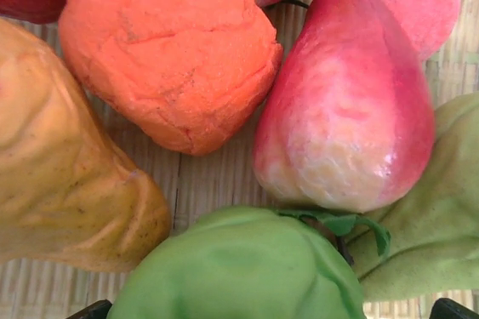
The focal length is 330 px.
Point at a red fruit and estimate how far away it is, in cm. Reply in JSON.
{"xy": [344, 133], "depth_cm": 7.9}
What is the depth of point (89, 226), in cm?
9.0
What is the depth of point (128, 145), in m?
0.129
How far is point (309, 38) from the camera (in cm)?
9.2
